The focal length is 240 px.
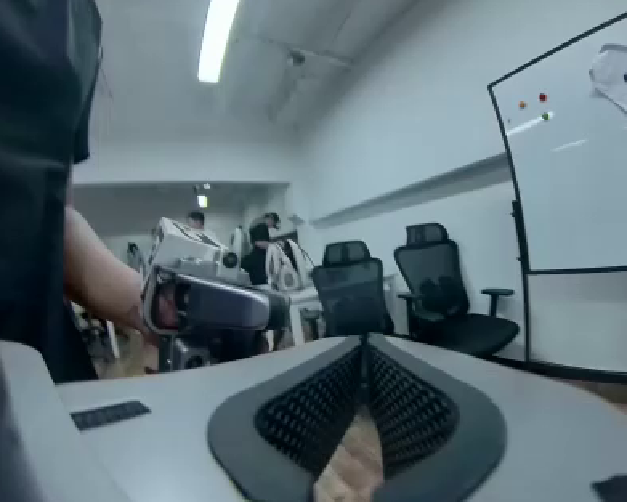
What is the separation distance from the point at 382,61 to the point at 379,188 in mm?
1143

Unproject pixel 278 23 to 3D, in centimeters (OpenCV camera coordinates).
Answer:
(-45.2, -208.2, 173.3)

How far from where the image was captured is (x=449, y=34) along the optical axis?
42.78 inches

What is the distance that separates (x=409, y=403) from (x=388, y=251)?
2193 millimetres

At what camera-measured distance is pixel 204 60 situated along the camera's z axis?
78.06 inches

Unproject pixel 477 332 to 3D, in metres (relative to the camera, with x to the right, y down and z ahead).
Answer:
(0.911, 0.504, 1.170)

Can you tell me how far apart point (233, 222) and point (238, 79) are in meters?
2.277

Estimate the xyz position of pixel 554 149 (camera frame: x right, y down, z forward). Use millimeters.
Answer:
(926, -382, 598)

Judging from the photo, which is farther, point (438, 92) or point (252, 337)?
point (438, 92)

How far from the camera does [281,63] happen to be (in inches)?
90.20

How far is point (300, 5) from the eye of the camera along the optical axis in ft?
5.032

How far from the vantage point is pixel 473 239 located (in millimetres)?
1419

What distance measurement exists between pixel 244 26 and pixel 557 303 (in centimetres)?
332.1

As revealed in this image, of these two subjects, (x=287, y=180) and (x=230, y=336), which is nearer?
(x=230, y=336)

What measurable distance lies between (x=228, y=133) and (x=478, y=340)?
3.662 metres

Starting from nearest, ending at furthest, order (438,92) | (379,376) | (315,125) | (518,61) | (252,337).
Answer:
(379,376), (252,337), (518,61), (438,92), (315,125)

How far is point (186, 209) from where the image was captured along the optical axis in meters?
4.039

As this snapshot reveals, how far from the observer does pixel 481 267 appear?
140.8cm

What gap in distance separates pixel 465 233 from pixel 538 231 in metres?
0.736

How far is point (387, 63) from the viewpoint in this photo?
5.306 feet

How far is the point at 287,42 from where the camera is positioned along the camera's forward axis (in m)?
1.988

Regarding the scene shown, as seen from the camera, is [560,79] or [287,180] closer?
[560,79]

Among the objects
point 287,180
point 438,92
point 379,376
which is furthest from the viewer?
point 287,180
